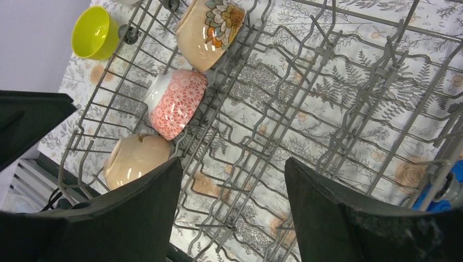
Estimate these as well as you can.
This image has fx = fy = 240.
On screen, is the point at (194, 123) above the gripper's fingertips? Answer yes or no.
Yes.
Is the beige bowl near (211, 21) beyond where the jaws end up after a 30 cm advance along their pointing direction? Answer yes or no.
No.
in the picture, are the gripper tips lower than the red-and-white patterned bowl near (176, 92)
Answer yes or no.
Yes.
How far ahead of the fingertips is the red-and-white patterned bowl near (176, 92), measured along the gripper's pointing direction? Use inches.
6.3 in.
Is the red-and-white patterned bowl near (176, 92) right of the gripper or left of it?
Left.
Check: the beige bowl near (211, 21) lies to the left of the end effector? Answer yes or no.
Yes.
